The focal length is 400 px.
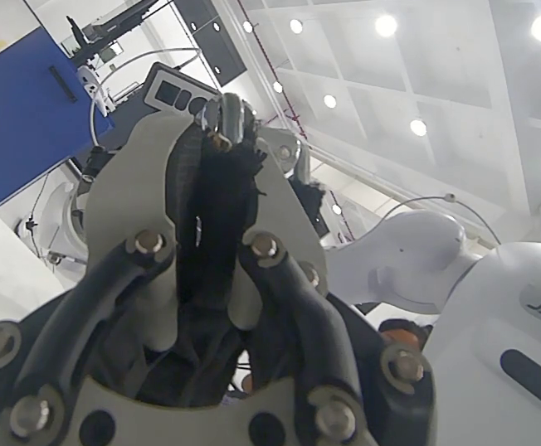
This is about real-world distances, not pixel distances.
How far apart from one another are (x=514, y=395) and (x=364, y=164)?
7310 millimetres

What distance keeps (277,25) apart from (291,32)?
375mm

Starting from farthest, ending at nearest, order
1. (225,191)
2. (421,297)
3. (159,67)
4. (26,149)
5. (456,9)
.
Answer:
(456,9), (26,149), (421,297), (159,67), (225,191)

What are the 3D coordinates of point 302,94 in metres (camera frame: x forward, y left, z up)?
(7.672, -0.645, 2.462)

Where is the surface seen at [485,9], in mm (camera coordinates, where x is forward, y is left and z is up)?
(3689, -1969, 1926)

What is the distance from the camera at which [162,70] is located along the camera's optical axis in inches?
11.43

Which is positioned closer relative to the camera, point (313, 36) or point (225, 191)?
point (225, 191)

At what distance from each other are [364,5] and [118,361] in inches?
227.14

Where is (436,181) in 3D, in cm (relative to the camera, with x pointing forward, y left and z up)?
(619.4, -234.3, 62.2)

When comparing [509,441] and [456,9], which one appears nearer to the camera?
[509,441]

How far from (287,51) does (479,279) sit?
736.7 cm

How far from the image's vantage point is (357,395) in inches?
2.86

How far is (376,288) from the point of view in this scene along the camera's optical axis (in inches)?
24.43

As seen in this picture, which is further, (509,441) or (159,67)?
(509,441)

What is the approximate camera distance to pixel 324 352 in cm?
7.8

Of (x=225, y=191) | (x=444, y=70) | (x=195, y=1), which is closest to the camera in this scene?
(x=225, y=191)

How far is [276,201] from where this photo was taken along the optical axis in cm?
11.4

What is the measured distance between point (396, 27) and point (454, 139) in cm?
157.1

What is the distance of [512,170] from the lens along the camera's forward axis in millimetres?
4728

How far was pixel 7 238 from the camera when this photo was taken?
1.885 feet

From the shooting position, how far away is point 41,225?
232.3 centimetres

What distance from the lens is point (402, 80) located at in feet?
17.568

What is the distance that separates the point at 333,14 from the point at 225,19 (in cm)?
277.7
